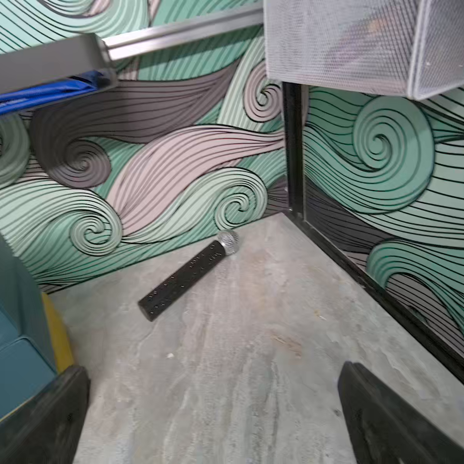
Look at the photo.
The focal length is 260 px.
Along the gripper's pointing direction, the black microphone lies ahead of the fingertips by 32.8 cm.
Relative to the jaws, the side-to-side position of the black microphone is 4.5 cm to the left.
